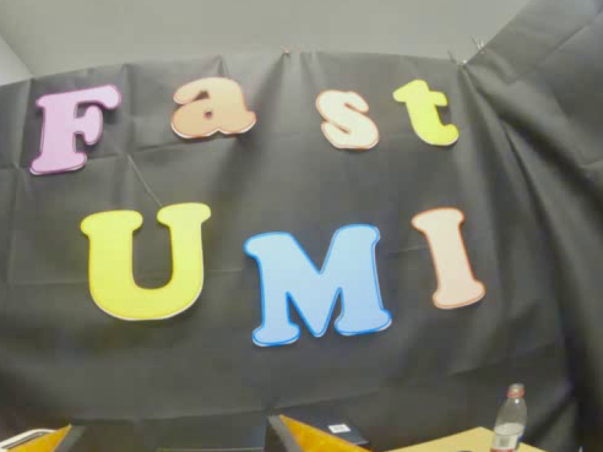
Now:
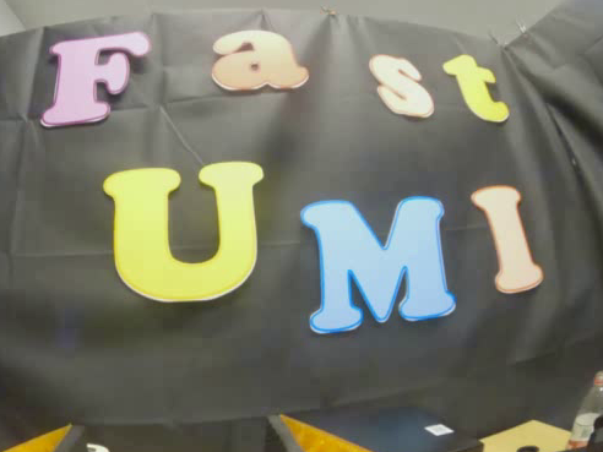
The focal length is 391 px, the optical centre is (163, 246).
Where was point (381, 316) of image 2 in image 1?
[318, 331]
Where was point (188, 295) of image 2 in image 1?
[147, 315]
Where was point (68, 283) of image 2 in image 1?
[53, 306]
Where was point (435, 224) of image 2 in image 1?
[371, 249]
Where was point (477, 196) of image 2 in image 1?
[417, 220]
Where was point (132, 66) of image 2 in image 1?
[105, 118]
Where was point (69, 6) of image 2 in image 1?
[62, 43]
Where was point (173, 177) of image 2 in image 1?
[136, 217]
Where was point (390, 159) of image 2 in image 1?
[331, 191]
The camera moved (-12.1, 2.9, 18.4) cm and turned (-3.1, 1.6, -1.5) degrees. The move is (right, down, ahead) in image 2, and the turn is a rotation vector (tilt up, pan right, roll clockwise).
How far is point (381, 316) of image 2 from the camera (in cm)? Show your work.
In image 1: (318, 331)
Lens distortion: too large to triangulate
Depth by eye ≈ 73.8 cm
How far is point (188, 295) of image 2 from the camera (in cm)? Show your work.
In image 1: (147, 315)
Lens distortion: too large to triangulate
Depth by eye ≈ 80.2 cm
